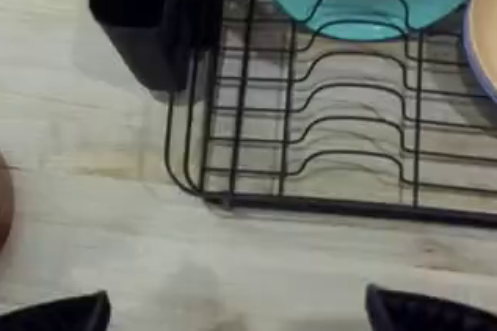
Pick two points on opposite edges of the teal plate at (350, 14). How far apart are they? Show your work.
Actual span ≈ 14.0 cm
Edges: (282, 8), (455, 8)
Span in the image = 455 - 282 = 173 px
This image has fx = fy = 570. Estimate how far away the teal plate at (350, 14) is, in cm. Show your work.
Depth = focal length * actual span / span in the image = 570 * 14.0 / 173 = 46.1 cm
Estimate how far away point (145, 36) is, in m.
0.380
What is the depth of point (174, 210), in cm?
48.4
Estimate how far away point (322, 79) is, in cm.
50.1
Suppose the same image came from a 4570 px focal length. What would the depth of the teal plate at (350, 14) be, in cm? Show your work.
Depth = focal length * actual span / span in the image = 4570 * 14.0 / 173 = 369.8 cm
